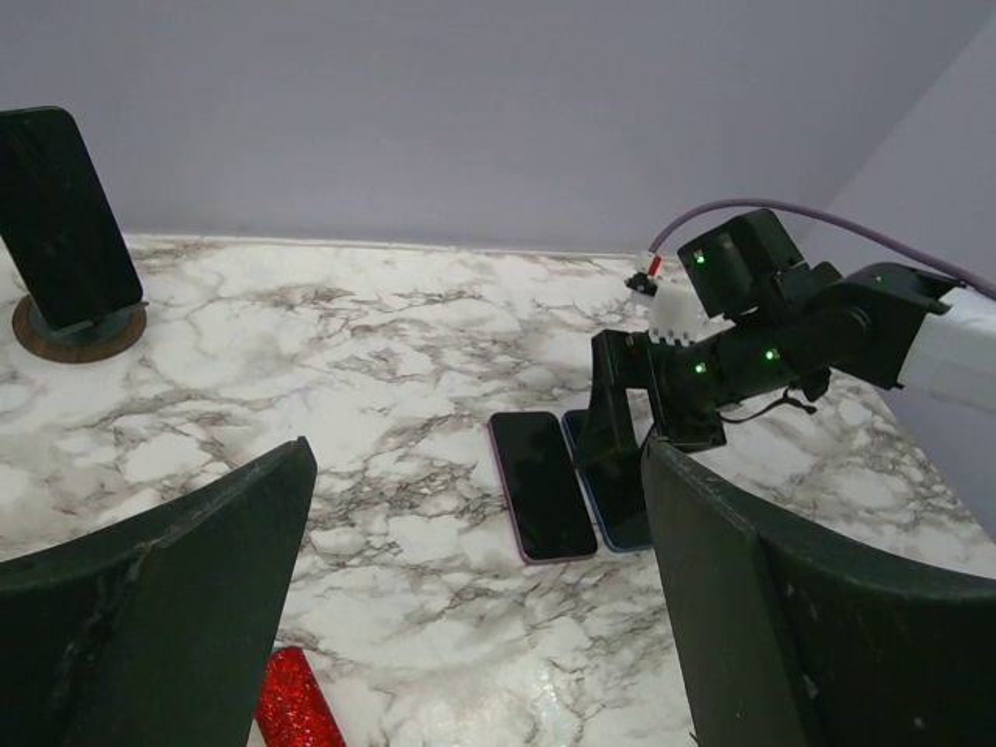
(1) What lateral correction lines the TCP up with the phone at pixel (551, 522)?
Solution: Right 4.9 cm.
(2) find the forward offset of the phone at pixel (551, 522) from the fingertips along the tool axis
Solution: 16.0 cm.
